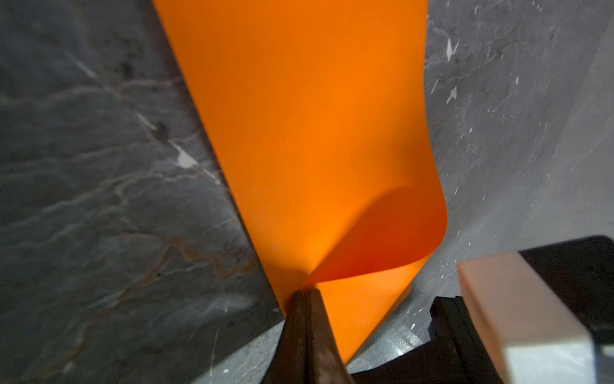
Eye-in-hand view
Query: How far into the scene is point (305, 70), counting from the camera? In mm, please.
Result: 65 mm
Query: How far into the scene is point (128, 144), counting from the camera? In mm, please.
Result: 47 mm
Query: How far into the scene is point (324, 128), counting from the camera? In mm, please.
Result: 75 mm
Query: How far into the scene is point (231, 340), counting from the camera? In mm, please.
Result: 80 mm
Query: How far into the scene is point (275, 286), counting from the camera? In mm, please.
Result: 83 mm
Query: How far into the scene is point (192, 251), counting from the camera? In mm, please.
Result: 62 mm
